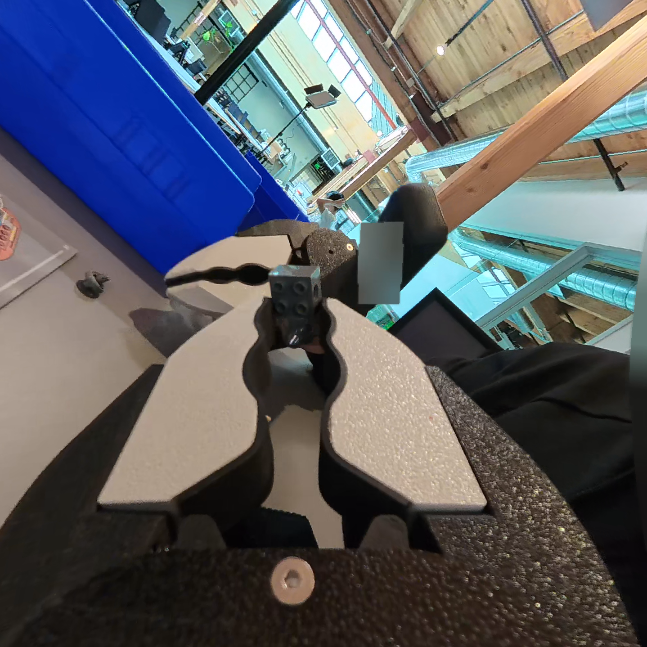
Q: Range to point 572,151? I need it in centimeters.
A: about 406.8 centimeters
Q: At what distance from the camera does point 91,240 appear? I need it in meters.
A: about 0.241 meters
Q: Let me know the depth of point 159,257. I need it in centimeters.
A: about 28.5 centimeters
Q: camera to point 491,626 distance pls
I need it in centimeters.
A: about 4.6 centimeters
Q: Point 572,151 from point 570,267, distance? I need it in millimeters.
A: about 1783 millimeters
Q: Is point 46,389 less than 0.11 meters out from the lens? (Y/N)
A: N
